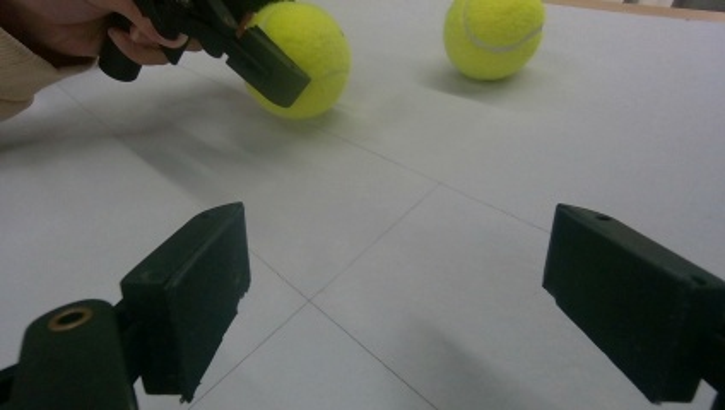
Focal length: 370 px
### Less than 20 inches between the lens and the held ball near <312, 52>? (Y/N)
Y

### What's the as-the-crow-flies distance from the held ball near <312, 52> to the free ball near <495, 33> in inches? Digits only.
4.6

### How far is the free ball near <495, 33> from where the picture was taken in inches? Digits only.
9.2

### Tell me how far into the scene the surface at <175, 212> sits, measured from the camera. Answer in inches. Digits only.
7.9

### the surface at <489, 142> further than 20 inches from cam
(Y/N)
N

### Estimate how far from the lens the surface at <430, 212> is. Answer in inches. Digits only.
7.2

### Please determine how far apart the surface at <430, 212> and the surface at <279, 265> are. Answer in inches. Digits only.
3.0

